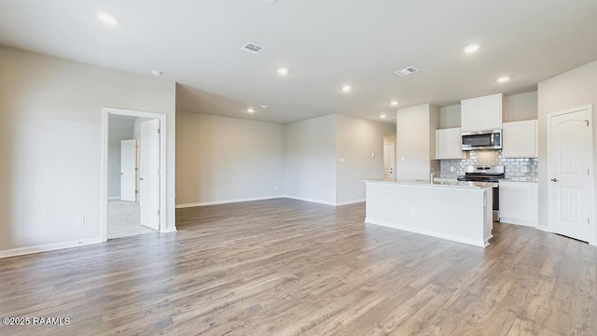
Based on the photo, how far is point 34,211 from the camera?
3529mm

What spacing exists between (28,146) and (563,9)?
21.0ft

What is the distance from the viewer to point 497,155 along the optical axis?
562cm

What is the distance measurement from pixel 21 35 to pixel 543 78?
759 cm

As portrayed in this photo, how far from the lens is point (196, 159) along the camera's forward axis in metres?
7.50

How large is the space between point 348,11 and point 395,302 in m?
2.74

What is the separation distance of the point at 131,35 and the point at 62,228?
2864 mm

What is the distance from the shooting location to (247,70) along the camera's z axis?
13.6 ft

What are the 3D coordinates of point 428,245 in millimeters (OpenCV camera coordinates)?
(1890, 1131, 3777)

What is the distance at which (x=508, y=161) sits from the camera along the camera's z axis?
18.0ft

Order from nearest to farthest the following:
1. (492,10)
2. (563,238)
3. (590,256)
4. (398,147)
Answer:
(492,10) → (590,256) → (563,238) → (398,147)

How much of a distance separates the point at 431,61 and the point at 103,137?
5.01 metres

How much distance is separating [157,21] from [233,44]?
848 millimetres

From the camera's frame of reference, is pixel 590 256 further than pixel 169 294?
Yes

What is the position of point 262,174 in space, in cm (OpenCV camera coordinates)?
(-123, 21, 889)

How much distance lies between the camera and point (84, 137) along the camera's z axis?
12.6 feet

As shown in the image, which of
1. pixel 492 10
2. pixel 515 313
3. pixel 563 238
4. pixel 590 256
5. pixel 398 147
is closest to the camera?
pixel 515 313

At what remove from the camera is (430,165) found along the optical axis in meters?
6.25

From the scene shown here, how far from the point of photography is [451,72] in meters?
4.13

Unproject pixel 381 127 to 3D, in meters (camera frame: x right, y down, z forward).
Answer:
(2.89, -1.41, 9.02)

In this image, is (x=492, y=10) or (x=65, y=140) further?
(x=65, y=140)

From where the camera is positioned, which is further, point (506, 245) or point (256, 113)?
point (256, 113)

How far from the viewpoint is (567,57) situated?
3.61 m
